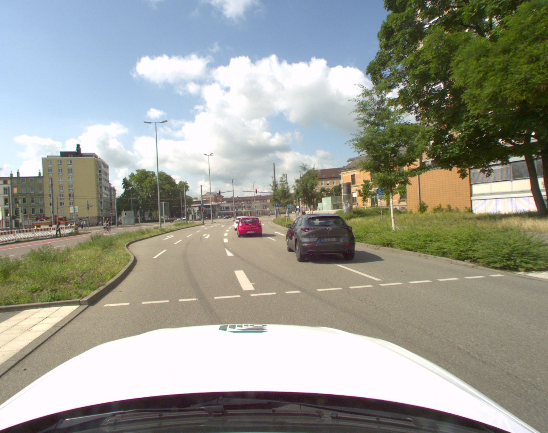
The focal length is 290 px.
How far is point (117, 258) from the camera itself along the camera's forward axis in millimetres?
8980

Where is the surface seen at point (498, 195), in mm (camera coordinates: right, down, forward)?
(18682, -1767, 27364)

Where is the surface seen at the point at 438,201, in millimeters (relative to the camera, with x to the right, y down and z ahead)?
(16195, -1483, 31716)

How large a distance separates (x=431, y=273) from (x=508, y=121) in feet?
26.4

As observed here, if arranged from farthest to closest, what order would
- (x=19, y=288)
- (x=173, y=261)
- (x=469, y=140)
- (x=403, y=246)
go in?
(x=469, y=140)
(x=403, y=246)
(x=173, y=261)
(x=19, y=288)

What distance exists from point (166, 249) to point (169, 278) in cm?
708

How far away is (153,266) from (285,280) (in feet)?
15.5

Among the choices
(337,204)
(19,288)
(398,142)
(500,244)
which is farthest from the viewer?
(337,204)

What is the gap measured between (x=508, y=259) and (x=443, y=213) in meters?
21.5

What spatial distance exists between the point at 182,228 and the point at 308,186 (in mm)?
19248

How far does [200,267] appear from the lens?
28.0 ft

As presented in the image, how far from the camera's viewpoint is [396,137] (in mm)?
13087

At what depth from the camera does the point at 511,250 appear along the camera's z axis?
7819mm

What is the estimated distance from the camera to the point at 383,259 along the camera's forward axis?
9797mm

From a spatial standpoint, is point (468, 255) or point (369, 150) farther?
point (369, 150)

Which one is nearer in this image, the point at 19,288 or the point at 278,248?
the point at 19,288

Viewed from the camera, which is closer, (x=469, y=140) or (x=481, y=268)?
(x=481, y=268)

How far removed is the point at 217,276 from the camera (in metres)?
7.56

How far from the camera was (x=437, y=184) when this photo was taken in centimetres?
3162

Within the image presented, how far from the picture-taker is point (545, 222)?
14.4 m

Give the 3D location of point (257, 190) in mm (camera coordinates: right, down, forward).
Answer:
(-3387, -4764, 54940)

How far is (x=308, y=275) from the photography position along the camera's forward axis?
7.56 metres

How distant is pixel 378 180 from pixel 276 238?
27.7 ft
